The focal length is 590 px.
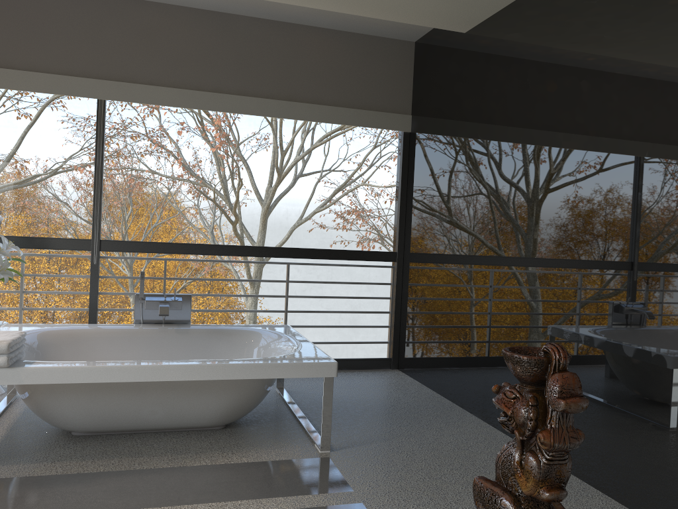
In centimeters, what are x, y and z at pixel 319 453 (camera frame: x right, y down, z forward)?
(-11, 113, 324)

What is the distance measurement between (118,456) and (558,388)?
9.42 ft

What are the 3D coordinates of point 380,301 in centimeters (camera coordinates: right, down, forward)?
(52, 66, 735)

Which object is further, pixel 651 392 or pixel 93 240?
pixel 93 240

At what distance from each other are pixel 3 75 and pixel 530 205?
390 centimetres

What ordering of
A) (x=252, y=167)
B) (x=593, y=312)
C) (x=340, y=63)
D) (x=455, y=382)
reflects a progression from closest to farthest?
(x=593, y=312)
(x=455, y=382)
(x=340, y=63)
(x=252, y=167)

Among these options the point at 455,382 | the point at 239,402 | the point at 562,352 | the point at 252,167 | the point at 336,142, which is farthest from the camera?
the point at 336,142

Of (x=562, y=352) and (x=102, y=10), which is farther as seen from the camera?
(x=102, y=10)

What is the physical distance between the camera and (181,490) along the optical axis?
2.70 m

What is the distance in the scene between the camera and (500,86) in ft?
12.9

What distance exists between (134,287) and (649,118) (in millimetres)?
34160

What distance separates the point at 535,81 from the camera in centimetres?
356

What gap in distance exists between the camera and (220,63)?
4.85 meters

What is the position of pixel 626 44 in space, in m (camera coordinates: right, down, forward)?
(1.40, -1.00, 2.87)

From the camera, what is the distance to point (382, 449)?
3.35 metres

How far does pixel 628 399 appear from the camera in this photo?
109 inches

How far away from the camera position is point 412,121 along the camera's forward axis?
5320 millimetres

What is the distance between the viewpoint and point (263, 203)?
1803 centimetres

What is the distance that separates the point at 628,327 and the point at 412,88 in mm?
3228

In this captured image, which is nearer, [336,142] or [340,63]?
[340,63]

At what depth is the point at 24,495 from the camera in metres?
2.58

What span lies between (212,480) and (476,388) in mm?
2008

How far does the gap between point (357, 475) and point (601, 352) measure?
4.51 ft
